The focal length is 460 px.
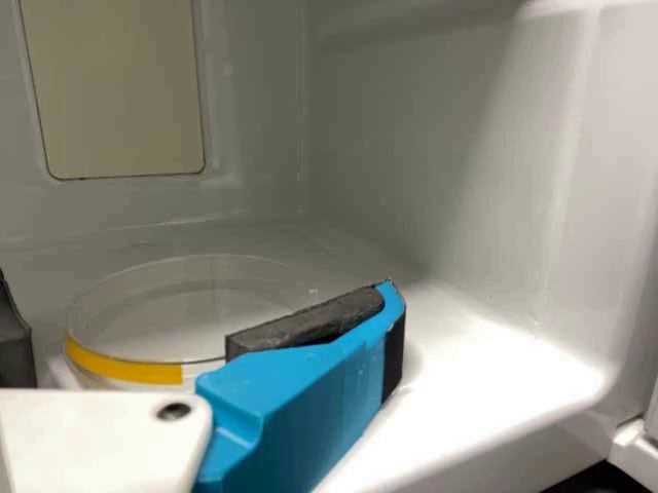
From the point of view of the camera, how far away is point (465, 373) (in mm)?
176

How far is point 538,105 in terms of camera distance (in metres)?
0.178

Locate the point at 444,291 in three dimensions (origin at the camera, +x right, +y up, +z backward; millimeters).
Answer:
(63, -26, -242)

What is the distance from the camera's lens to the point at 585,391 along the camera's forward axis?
0.166 m

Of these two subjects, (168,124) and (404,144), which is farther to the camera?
(168,124)

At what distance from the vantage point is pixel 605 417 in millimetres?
168

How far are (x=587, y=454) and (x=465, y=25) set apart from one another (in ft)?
0.601

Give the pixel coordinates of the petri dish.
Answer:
[176, 309]

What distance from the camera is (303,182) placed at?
0.381 meters

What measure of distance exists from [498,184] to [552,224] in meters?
0.032

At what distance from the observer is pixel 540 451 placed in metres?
0.157

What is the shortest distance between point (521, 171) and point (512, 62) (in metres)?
0.044

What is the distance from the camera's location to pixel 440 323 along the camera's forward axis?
21.2 centimetres

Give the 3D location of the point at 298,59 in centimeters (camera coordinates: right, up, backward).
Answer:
(-2.0, 14.0, -35.5)

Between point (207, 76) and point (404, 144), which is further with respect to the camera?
point (207, 76)

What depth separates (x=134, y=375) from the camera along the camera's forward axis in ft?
0.499

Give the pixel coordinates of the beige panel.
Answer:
(114,86)

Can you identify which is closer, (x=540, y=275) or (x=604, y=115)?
(x=604, y=115)

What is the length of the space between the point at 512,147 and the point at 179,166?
0.771ft
